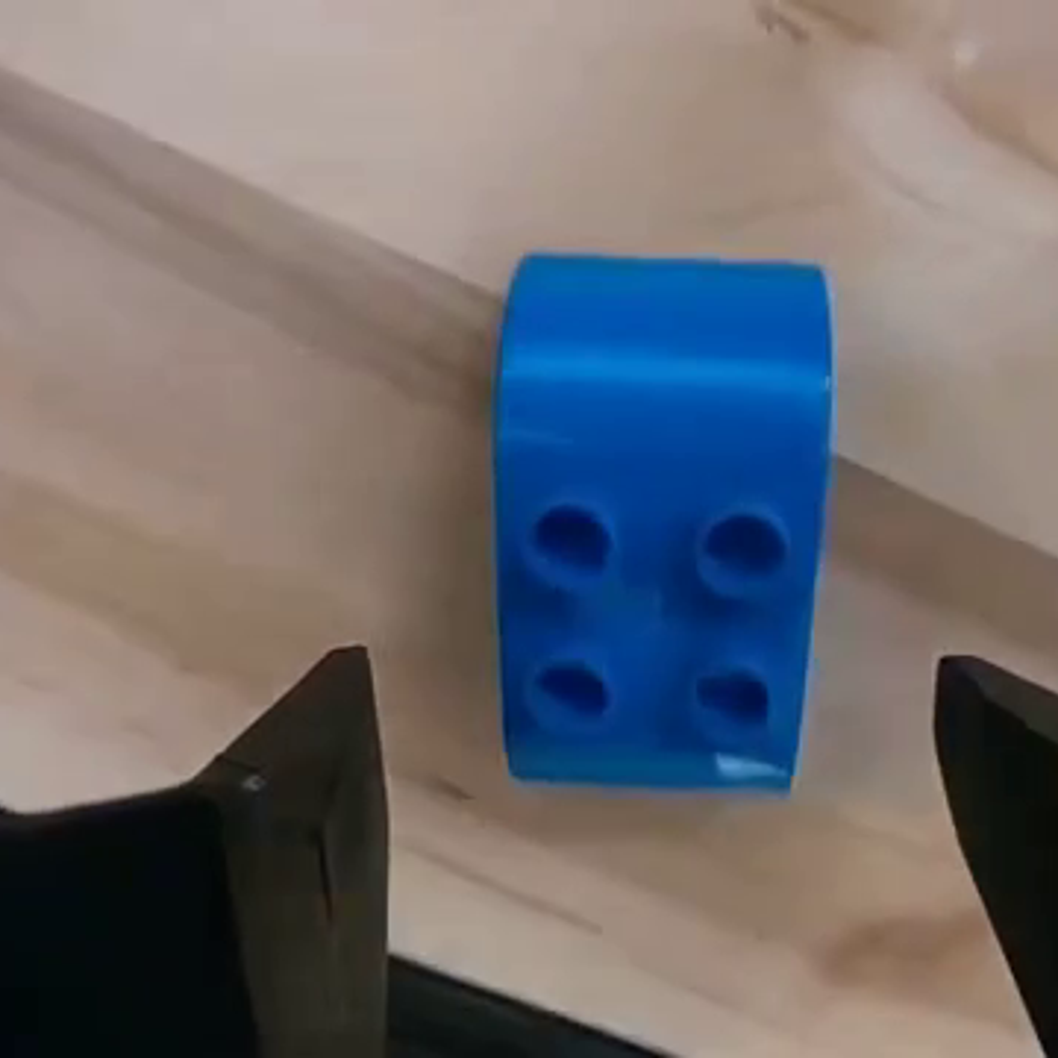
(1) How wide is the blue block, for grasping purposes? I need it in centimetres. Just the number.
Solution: 3.2
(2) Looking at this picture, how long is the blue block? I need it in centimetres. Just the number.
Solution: 5.7
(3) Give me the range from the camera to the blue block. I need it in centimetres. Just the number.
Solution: 9.1
